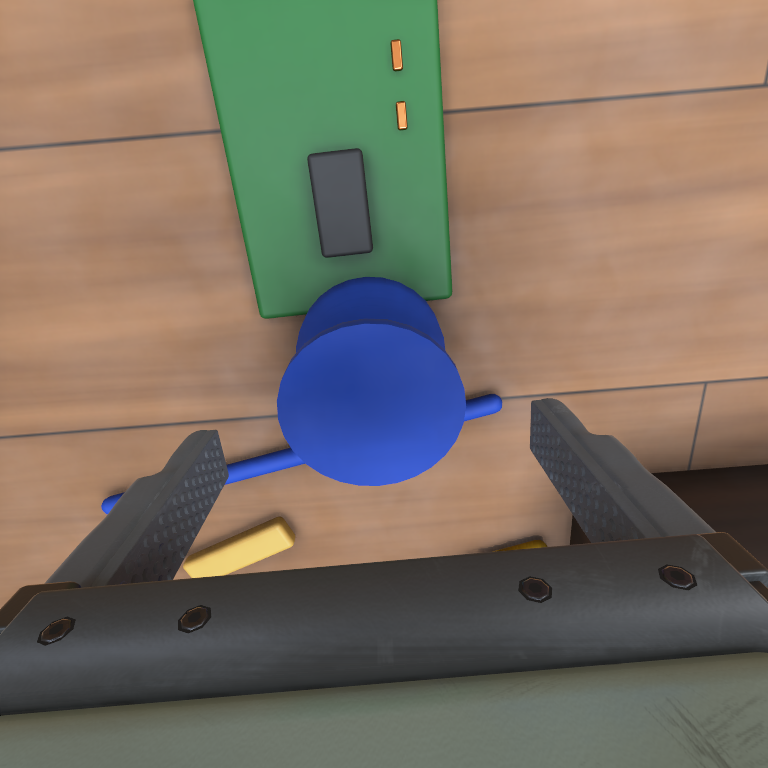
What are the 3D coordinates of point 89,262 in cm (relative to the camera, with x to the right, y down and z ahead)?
(-13.2, -5.5, 20.2)

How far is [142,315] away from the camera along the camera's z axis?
0.211 meters

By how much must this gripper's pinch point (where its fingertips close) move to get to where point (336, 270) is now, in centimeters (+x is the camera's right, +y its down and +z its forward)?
(-1.8, -7.0, 3.7)

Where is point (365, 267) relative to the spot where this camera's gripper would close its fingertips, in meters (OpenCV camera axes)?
(-0.005, -0.072, 0.037)

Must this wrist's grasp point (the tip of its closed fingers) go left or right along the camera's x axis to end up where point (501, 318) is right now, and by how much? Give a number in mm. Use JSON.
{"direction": "right", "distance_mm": 59}

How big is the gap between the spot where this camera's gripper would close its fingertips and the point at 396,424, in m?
0.009

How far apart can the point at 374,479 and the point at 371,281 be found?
8.3cm

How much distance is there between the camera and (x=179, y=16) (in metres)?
0.170

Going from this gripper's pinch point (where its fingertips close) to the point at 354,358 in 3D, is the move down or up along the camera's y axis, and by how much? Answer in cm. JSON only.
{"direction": "up", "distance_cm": 2.9}

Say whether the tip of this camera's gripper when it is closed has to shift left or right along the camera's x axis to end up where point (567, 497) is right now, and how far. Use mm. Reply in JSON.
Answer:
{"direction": "right", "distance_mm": 57}

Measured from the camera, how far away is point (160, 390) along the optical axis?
0.225 metres

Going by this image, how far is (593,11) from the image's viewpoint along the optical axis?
17.2 centimetres

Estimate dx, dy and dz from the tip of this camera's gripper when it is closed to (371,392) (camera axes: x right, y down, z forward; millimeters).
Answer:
(-2, -17, -5)

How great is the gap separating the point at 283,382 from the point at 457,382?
61mm

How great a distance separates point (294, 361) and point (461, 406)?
61mm

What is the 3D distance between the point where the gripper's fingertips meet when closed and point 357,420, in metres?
0.010

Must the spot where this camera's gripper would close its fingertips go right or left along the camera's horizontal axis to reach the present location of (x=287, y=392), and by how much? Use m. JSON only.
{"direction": "left", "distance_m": 0.031}

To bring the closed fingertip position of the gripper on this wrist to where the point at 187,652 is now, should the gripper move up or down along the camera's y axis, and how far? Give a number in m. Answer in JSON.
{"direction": "down", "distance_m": 0.017}

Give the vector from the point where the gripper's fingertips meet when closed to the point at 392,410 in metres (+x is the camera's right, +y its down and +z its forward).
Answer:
(0.006, -0.010, -0.001)

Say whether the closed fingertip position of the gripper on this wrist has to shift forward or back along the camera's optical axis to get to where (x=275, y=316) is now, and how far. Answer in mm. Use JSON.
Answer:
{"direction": "forward", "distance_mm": 45}
